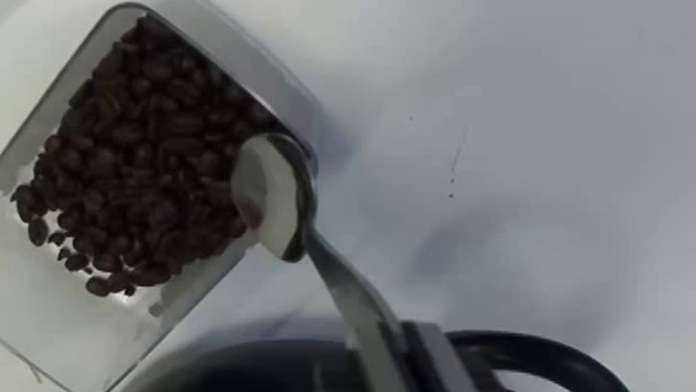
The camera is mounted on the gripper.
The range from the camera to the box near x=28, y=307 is 41 centimetres.
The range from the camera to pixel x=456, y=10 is 34 centimetres.
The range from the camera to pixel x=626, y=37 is 34 centimetres.
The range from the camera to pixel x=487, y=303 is 39 centimetres.
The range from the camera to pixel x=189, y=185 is 33 centimetres.
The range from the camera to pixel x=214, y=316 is 41 centimetres.
